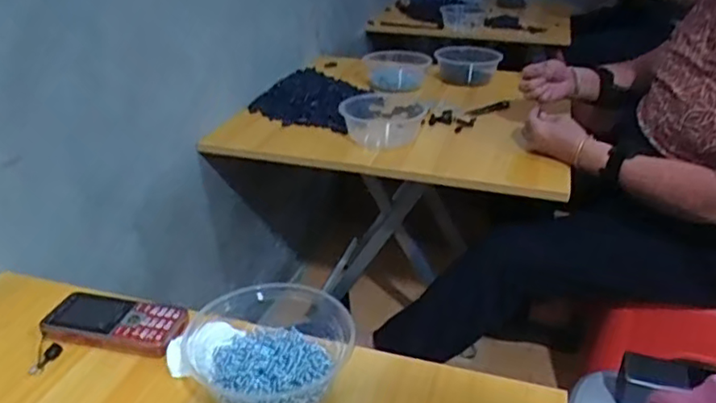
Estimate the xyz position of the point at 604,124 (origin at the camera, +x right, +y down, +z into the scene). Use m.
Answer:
(0.486, -0.152, 1.199)

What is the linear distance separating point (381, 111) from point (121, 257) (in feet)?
1.793

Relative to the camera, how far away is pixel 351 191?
5.175 feet

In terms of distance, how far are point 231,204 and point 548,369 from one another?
2.508 ft

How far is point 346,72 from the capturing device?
150.1 centimetres

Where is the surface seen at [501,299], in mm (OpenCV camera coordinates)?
(285, 194, 1204)

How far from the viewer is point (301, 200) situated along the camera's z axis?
5.449 feet

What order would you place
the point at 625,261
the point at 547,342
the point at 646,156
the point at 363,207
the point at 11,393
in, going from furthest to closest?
the point at 363,207 → the point at 547,342 → the point at 625,261 → the point at 646,156 → the point at 11,393

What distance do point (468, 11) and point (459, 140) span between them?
1.004m

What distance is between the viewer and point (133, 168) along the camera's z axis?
0.884m

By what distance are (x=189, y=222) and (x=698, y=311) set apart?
84.6 cm

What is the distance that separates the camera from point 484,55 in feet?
4.315

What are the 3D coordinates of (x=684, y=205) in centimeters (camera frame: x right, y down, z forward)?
(43.4, 0.6, 80.6)

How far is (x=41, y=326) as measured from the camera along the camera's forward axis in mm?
573

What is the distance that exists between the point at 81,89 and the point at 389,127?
0.474m

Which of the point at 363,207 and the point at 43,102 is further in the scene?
the point at 363,207

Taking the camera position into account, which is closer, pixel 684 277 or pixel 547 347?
pixel 684 277

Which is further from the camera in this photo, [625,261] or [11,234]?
[625,261]

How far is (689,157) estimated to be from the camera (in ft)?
2.779

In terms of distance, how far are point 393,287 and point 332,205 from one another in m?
0.294

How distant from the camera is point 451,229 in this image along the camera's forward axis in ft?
4.820

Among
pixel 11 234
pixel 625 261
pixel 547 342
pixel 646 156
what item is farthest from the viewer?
pixel 547 342

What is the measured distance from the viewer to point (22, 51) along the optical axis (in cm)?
65.8
